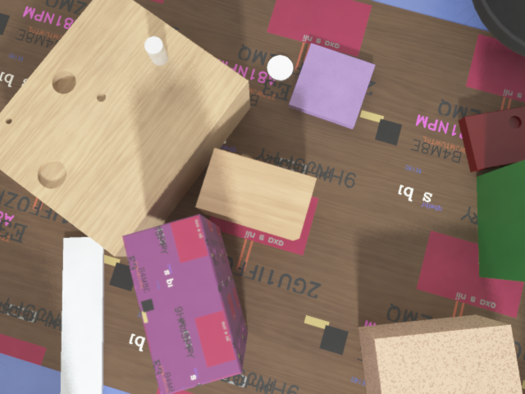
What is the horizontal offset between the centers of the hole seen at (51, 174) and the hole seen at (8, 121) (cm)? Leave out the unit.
5

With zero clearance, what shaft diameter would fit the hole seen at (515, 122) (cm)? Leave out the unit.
1

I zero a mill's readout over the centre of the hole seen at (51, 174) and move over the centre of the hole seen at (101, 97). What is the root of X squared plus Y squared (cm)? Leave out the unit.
6

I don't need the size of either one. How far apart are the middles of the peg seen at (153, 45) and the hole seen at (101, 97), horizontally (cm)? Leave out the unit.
5

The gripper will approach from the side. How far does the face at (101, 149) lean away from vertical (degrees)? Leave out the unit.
90

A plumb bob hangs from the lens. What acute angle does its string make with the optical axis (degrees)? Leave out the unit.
7

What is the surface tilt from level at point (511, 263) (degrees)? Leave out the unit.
90

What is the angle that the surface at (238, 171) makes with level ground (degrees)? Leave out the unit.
0

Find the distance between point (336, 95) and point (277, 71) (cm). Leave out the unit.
5

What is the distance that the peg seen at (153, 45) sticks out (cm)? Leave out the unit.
2

